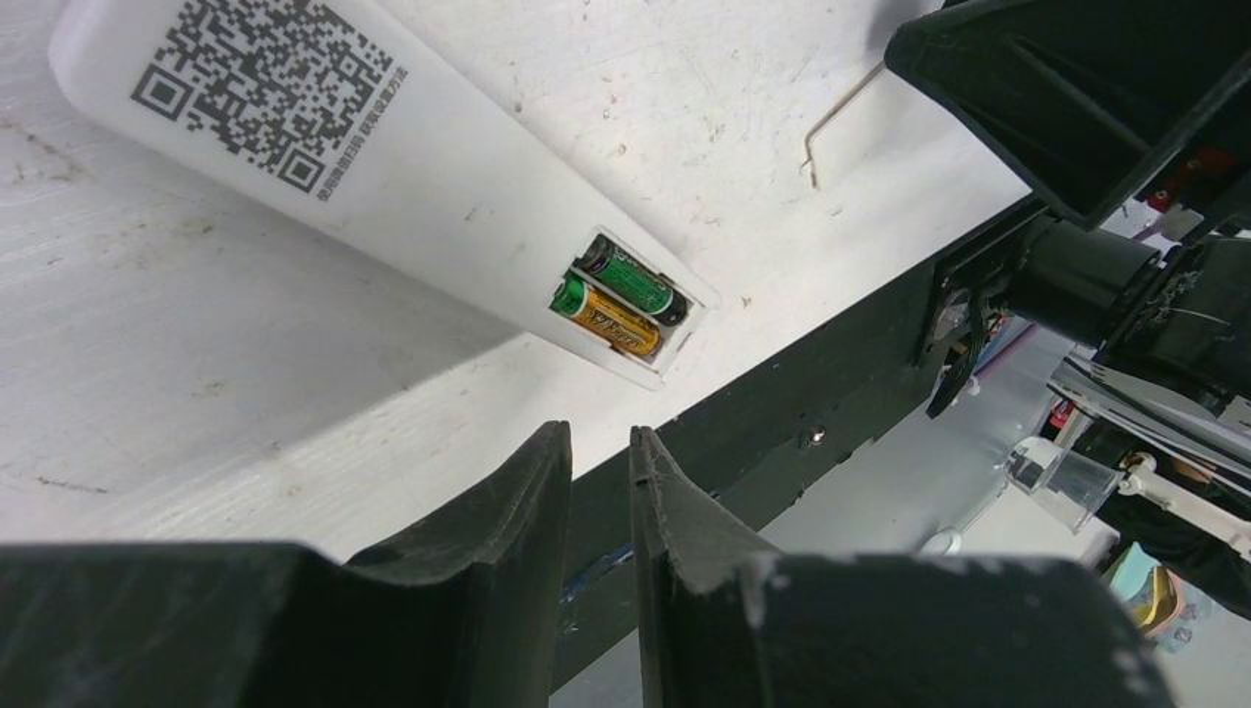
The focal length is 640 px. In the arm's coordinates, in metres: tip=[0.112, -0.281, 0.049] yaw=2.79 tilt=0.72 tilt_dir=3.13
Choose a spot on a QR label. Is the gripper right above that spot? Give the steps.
QR label: at (267, 73)
Going straight down, the gripper lands at: (508, 351)
Error right in the image ≈ -0.042 m
Error up in the image ≈ 0.083 m
Image right, in the arm's axes = (cos(yaw), sin(yaw)) = (cos(2.79), sin(2.79)) = (-0.939, 0.344)
Image up, in the arm's axes = (-sin(yaw), cos(yaw)) = (-0.344, -0.939)
Move = error right * image right + error up * image up = -0.042 * (-0.939, 0.344) + 0.083 * (-0.344, -0.939) = (0.011, -0.092) m
Target = tip + move = (0.112, -0.281) + (0.011, -0.092) = (0.123, -0.373) m
Distance to move = sqrt(0.011^2 + (-0.092)^2) = 0.093 m
Lined up (within 0.02 m)? 0.093 >= 0.02, so no
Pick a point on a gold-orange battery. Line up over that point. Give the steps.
Gold-orange battery: at (580, 301)
Going straight down, the gripper lands at: (508, 351)
Error right in the image ≈ 0.010 m
Error up in the image ≈ 0.022 m
Image right, in the arm's axes = (cos(yaw), sin(yaw)) = (cos(2.79), sin(2.79)) = (-0.939, 0.344)
Image up, in the arm's axes = (-sin(yaw), cos(yaw)) = (-0.344, -0.939)
Move = error right * image right + error up * image up = 0.010 * (-0.939, 0.344) + 0.022 * (-0.344, -0.939) = (-0.017, -0.017) m
Target = tip + move = (0.112, -0.281) + (-0.017, -0.017) = (0.095, -0.298) m
Distance to move = sqrt((-0.017)^2 + (-0.017)^2) = 0.024 m
Lined up already (within 0.02 m)? 0.024 >= 0.02, so no
